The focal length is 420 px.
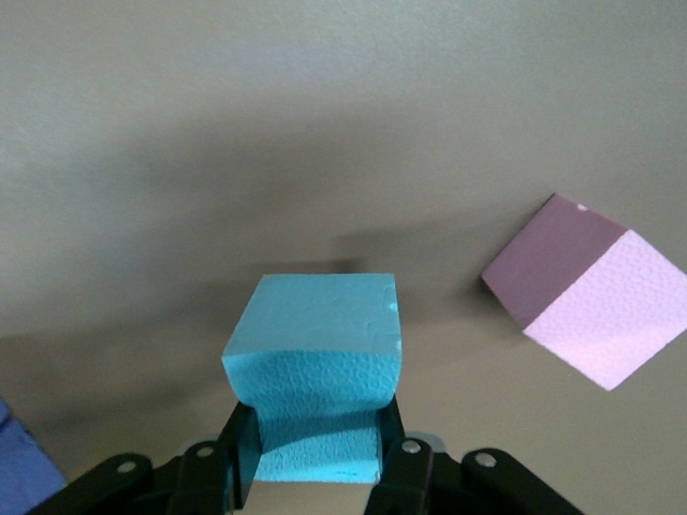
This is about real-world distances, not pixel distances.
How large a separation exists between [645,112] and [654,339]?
110 millimetres

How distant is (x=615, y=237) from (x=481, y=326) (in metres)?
0.102

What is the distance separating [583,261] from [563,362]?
11.8cm

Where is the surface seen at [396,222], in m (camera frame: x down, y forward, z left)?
(-0.020, 0.222, -0.027)

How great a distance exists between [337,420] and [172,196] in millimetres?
143

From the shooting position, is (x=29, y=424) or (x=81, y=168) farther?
(x=29, y=424)

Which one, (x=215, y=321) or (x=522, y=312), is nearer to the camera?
(x=522, y=312)

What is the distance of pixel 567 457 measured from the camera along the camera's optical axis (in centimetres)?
29.7

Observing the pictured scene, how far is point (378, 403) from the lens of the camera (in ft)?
0.440

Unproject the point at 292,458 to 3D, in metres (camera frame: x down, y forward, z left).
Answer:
(0.070, 0.144, 0.019)

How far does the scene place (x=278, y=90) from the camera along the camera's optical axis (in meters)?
0.194

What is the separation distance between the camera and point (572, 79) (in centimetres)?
19.5

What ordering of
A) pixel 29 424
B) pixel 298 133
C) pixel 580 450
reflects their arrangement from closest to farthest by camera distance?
pixel 298 133
pixel 29 424
pixel 580 450

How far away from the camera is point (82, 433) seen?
10.82 inches

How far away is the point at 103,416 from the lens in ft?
0.885

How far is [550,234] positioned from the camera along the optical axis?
199mm

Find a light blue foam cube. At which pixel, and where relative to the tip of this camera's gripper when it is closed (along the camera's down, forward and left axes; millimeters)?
[317,366], offset (-26, -35, -2)

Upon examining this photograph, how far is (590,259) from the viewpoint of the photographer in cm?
16.9
